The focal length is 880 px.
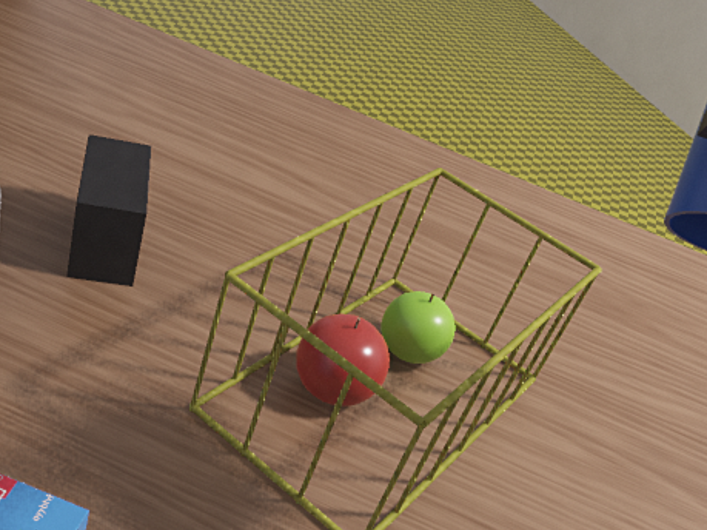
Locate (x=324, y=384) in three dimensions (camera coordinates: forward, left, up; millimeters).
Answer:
(689, 23, -94)

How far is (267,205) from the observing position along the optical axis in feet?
3.077

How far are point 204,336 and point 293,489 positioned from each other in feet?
0.567

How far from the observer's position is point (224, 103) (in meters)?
1.093

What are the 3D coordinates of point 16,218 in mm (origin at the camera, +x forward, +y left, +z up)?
(794, 311, 44)

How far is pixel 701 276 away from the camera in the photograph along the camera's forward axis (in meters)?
1.104

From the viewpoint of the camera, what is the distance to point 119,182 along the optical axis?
29.34 inches

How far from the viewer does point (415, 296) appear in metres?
0.782

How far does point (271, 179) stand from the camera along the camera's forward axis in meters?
0.983

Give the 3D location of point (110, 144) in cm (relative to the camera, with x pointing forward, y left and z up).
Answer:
(78.9, 22.1, 11.0)

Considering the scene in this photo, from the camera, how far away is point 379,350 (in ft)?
2.297

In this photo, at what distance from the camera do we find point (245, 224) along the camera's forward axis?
0.898m

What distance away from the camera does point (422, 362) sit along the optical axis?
30.91 inches
